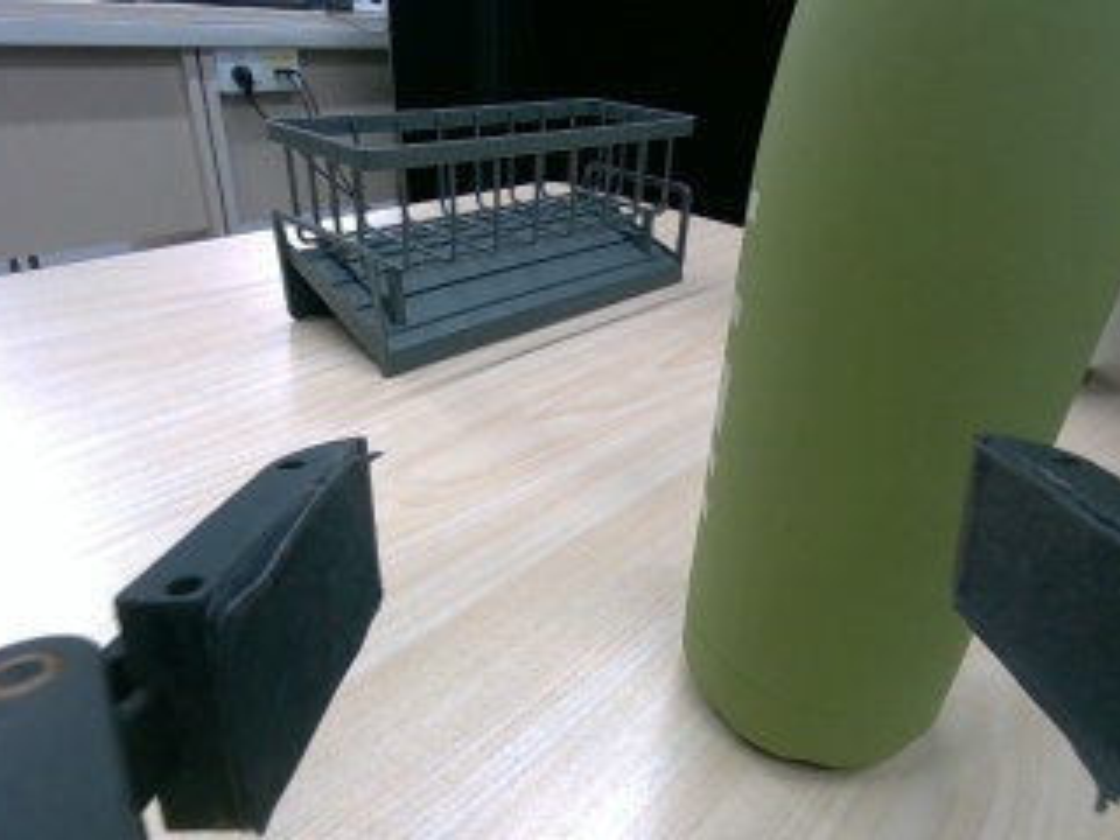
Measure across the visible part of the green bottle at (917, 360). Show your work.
Actual size ≈ 6.1 cm
Edges: (734, 318), (1068, 395)
Size in the image = √((1068 - 734)² + (395 - 318)²) = 343 px
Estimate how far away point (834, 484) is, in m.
0.145
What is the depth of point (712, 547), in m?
0.178
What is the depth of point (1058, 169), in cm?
11.2
